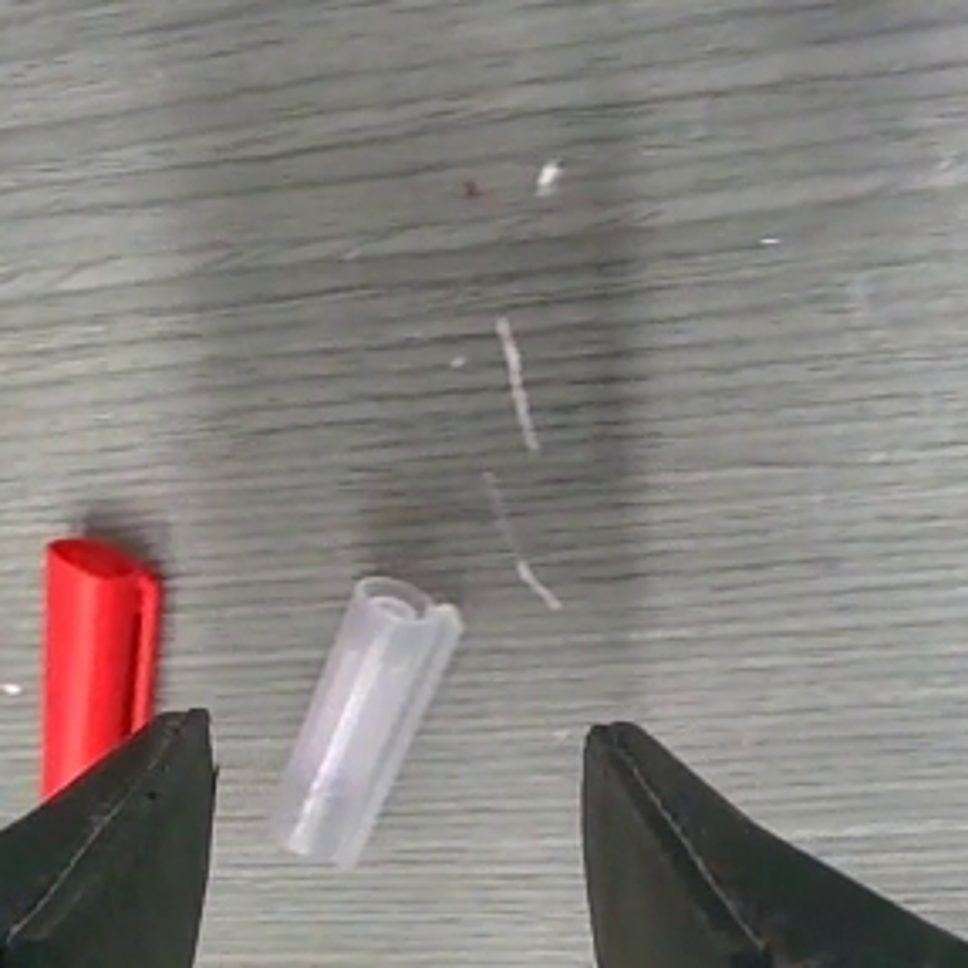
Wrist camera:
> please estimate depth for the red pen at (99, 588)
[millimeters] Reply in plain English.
The red pen at (99, 588) lies at roughly 170 millimeters from the camera.
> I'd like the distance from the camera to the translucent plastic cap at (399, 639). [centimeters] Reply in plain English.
Measured from the camera, the translucent plastic cap at (399, 639) is 17.9 centimeters away.
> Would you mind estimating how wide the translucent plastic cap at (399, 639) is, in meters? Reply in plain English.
A grasp on the translucent plastic cap at (399, 639) requires a jaw opening of about 0.015 meters.
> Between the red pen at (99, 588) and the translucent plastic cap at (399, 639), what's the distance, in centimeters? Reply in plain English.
The estimated distance from the translucent plastic cap at (399, 639) to the red pen at (99, 588) is 4.0 centimeters.
